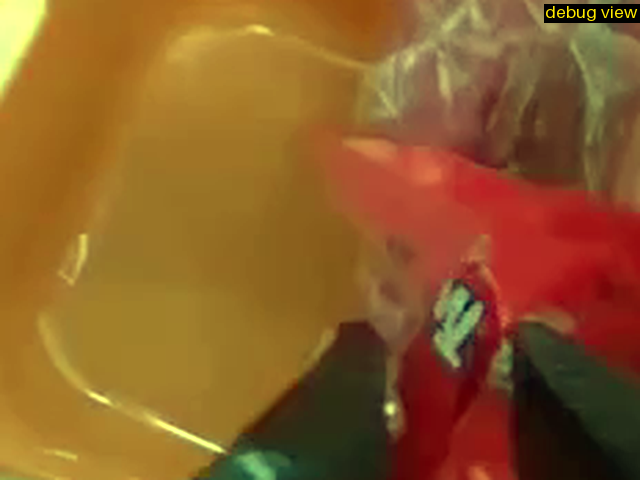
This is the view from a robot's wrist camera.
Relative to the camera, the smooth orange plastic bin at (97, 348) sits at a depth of 16.3cm.
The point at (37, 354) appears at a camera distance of 16.2cm.
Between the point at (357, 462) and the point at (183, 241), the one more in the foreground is the point at (357, 462).
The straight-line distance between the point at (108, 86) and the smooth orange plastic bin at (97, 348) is 4.6cm.
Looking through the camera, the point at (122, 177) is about 16.6cm away.
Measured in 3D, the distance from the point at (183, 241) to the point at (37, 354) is 3.2cm.
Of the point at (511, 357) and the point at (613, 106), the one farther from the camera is the point at (613, 106).
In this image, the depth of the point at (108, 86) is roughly 16.0cm.
